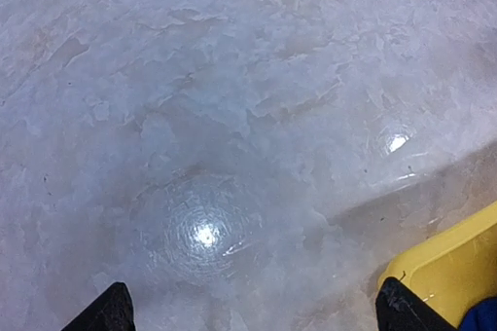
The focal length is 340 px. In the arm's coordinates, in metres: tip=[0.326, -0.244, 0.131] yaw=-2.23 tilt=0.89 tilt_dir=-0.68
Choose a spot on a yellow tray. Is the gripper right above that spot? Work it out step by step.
Yellow tray: at (455, 270)
Where the gripper would land: (250, 289)
Gap right in the image ~ 0.149 m
Gap up in the image ~ -0.002 m
Image right, in the arm's axes = (cos(yaw), sin(yaw)) = (cos(-2.23), sin(-2.23)) = (-0.612, -0.790)
Image up, in the arm's axes = (-sin(yaw), cos(yaw)) = (0.790, -0.612)
Move = gap right * image right + gap up * image up = 0.149 * (-0.612, -0.790) + (-0.002) * (0.790, -0.612) = (-0.093, -0.116) m
New position = tip + move = (0.326, -0.244) + (-0.093, -0.116) = (0.233, -0.360) m
Length of the move = sqrt((-0.093)**2 + (-0.116)**2) = 0.149 m
Lined up (within 0.02 m)? 0.149 >= 0.02, so no
